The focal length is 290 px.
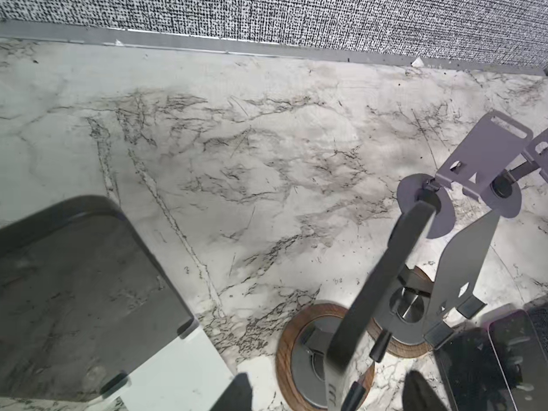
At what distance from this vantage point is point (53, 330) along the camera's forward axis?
0.127m

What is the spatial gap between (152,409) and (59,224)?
18.5 centimetres

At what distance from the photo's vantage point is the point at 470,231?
0.174m

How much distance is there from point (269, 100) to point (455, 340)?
0.327m

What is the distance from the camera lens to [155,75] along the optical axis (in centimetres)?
34.4

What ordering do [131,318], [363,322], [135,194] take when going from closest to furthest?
[363,322], [131,318], [135,194]

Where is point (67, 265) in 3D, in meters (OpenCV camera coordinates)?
(-0.066, 0.019, 0.110)

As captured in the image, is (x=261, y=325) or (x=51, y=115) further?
(x=51, y=115)

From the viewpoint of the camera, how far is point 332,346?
0.083 meters

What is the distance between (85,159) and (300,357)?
0.250 meters

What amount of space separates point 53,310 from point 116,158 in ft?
0.678

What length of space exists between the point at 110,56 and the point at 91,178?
0.429 feet

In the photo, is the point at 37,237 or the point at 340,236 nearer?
the point at 37,237

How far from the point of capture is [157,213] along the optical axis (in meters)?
0.288

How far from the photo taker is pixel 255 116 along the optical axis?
13.64 inches

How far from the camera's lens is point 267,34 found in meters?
0.413

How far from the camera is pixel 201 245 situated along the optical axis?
28.3cm

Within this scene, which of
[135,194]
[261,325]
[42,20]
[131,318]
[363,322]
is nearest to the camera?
[363,322]

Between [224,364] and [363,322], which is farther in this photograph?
[224,364]

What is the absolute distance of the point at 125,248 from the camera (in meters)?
0.122

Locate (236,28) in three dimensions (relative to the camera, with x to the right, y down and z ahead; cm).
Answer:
(-4.2, -21.1, 40.1)

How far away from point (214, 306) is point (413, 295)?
19.6 centimetres

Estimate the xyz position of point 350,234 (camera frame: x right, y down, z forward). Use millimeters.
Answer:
(86, 30, 311)
